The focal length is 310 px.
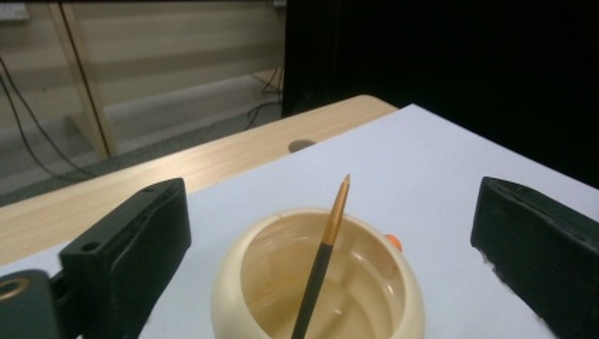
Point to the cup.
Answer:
[362, 293]

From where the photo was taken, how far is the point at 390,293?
0.16 meters

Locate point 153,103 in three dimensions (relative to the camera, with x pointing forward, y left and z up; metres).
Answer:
(1.580, 0.759, 0.342)

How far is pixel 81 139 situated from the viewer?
1369mm

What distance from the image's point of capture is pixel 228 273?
0.14m

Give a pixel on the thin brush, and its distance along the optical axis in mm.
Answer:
(322, 257), 164 mm

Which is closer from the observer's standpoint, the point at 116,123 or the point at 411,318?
the point at 411,318

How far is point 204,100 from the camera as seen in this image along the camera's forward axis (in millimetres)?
1794

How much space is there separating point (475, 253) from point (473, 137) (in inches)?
10.26

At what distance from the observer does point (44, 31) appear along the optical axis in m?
1.00

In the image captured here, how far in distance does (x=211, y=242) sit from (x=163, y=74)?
132.4cm

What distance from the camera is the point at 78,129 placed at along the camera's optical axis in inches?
53.10

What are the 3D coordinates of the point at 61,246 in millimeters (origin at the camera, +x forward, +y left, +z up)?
(246, 193, -62)

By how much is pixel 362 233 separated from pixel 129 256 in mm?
129

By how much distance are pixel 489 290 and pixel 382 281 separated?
0.511 feet

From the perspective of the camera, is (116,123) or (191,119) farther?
(191,119)

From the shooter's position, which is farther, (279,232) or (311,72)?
(311,72)

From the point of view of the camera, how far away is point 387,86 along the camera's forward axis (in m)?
1.21

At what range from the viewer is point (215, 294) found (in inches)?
5.30
